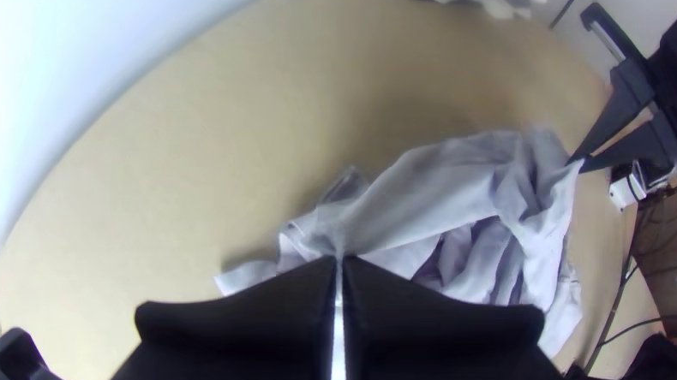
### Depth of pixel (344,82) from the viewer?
35.4cm

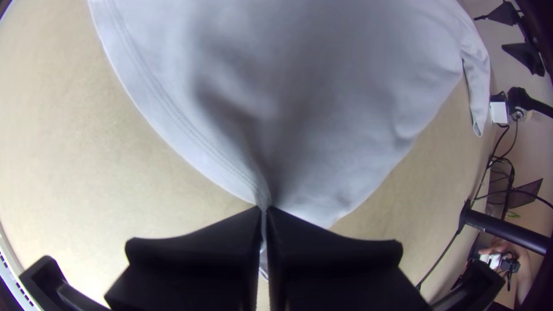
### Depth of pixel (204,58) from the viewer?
10.0cm

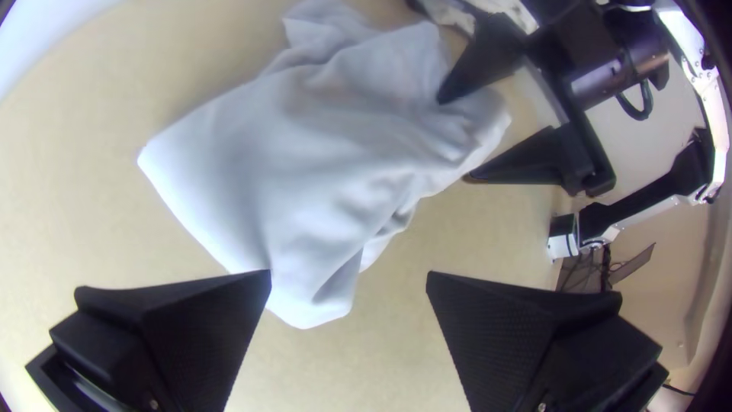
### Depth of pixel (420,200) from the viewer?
24.9cm

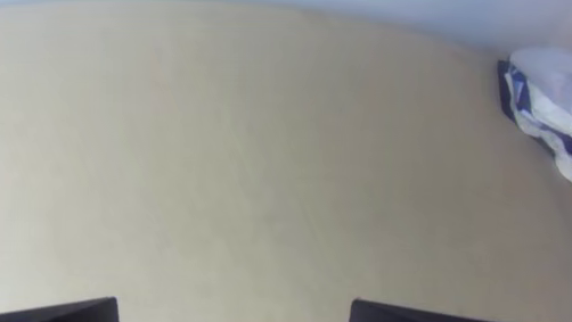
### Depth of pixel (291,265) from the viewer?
31.6cm

